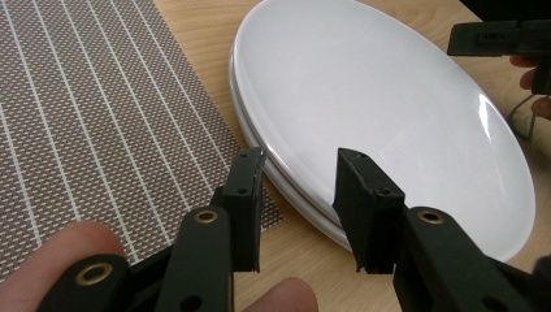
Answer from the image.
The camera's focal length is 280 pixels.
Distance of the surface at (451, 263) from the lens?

About 5.4 cm.

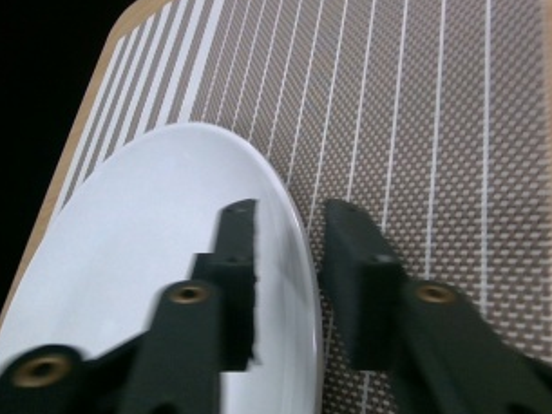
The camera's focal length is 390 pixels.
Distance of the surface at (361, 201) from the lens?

About 11.9 cm.

